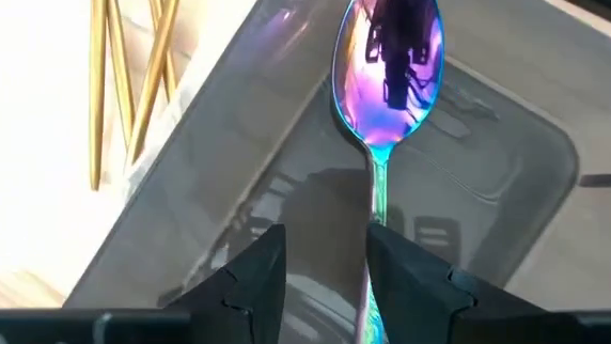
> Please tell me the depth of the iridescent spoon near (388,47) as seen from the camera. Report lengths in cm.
12.5 centimeters
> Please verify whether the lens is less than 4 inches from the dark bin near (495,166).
no
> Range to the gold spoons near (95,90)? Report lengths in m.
0.176 meters
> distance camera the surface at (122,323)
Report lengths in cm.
3.4 centimeters
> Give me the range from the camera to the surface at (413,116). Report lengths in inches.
5.1 inches
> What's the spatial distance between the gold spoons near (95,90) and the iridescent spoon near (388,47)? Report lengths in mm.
146 millimeters
